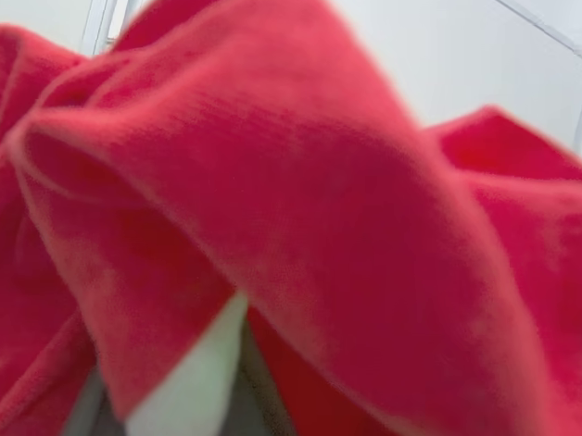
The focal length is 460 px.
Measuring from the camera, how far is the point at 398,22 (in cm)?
80.1

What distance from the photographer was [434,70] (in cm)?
86.4

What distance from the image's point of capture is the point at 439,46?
86.2 cm

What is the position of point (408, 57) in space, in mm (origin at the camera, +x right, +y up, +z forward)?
(188, 266, 824)

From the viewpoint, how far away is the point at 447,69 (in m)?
0.882

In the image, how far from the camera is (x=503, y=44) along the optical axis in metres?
0.961

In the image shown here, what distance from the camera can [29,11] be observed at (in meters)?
0.496

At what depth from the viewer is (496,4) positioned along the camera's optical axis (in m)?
0.934

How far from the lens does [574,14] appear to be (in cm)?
107.6

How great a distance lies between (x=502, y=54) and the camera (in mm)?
963
